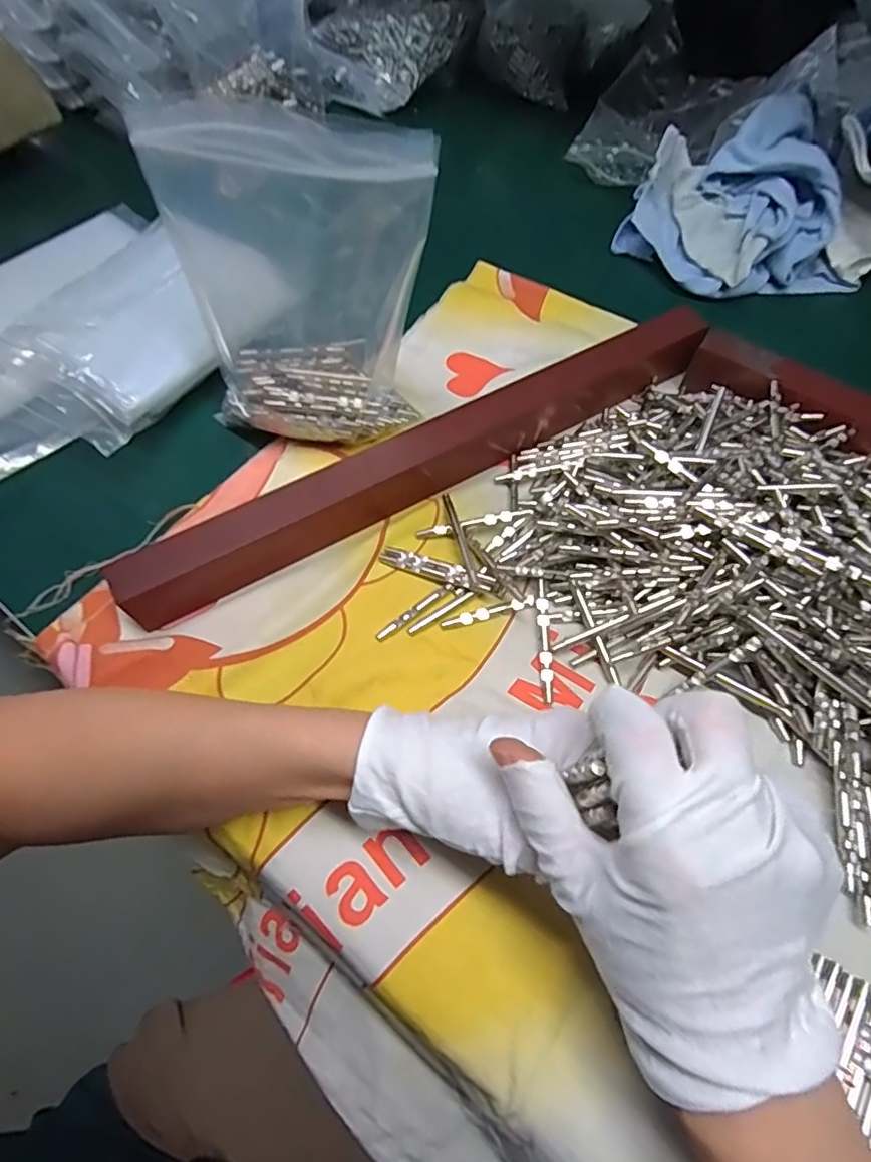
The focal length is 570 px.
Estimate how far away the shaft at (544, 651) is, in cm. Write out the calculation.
Edges: (540, 579), (548, 708)
Actual size ~ 7.0 cm
Size in the image = sqrt((548 - 540)**2 + (708 - 579)**2) = 129 px
Depth = focal length * actual size / size in the image = 570 * 7.0 / 129 = 30.9 cm
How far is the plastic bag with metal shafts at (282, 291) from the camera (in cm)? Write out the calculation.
Edges: (278, 104), (280, 437)
Actual size ~ 18.6 cm
Size in the image = sqrt((280 - 278)**2 + (437 - 104)**2) = 333 px
Depth = focal length * actual size / size in the image = 570 * 18.6 / 333 = 31.8 cm
